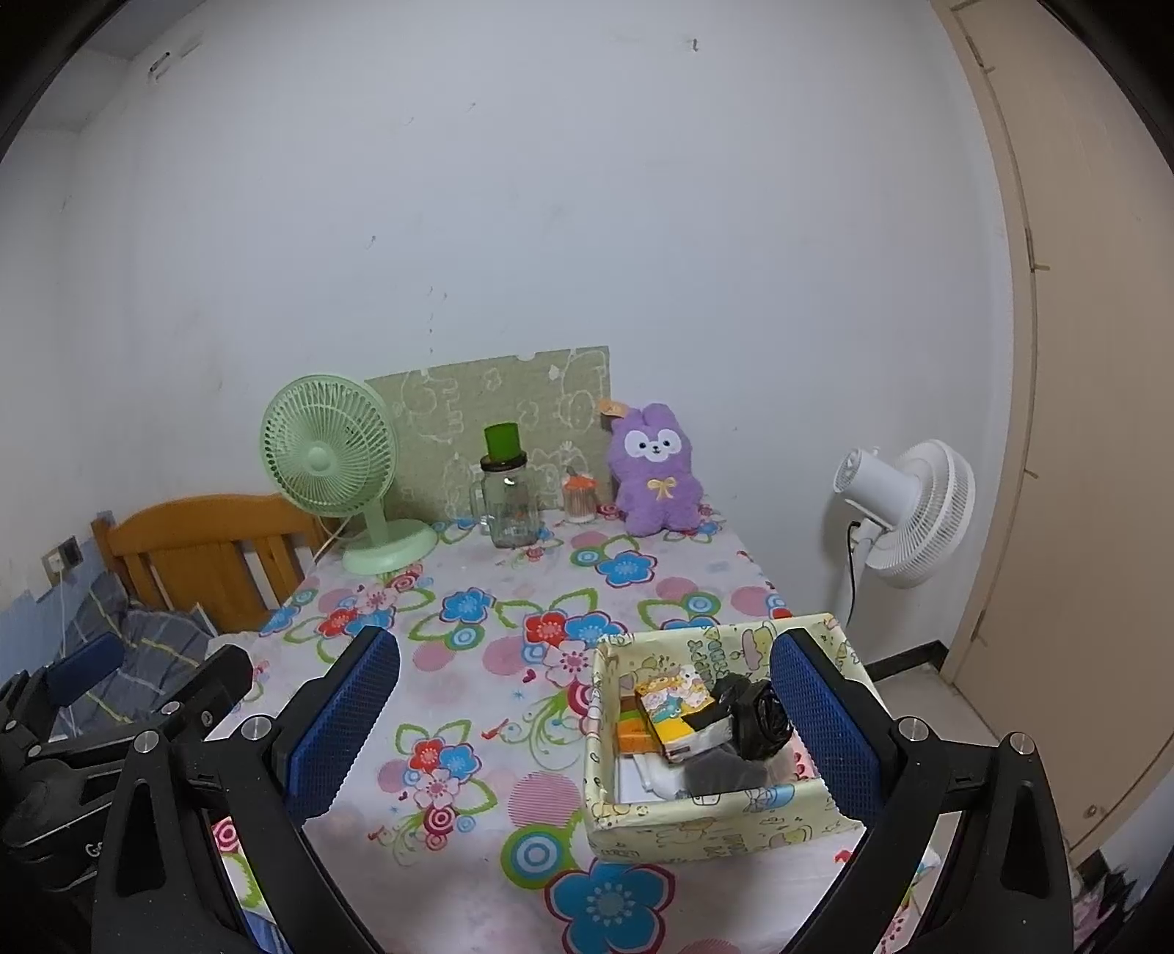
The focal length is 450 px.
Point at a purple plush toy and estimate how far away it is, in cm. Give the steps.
Location: (650, 455)
Opposite edges: (617, 478), (690, 463)
Apparent size = √((690 - 617)² + (478 - 463)²) = 75 px
True size ≈ 12.0 cm
Depth = focal length · true size / apparent size = 450 · 12.0 / 75 = 72.0 cm
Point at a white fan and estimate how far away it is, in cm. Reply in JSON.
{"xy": [915, 501], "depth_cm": 64.6}
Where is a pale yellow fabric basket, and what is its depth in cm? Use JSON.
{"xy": [735, 823], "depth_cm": 20.0}
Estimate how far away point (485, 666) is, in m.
0.454
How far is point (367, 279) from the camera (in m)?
0.656
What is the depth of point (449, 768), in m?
0.329
